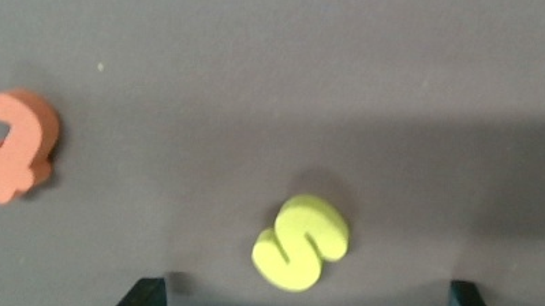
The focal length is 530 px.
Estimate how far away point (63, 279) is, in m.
0.16
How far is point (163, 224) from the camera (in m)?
0.15
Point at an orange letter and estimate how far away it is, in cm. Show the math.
Location: (14, 141)
Endpoints: (12, 198), (26, 91)
Apparent size = √((26 - 12)² + (198 - 91)²) = 108 px
True size ≈ 3.0 cm
Depth = focal length · true size / apparent size = 530 · 3.0 / 108 = 14.7 cm
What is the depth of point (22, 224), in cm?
15.6
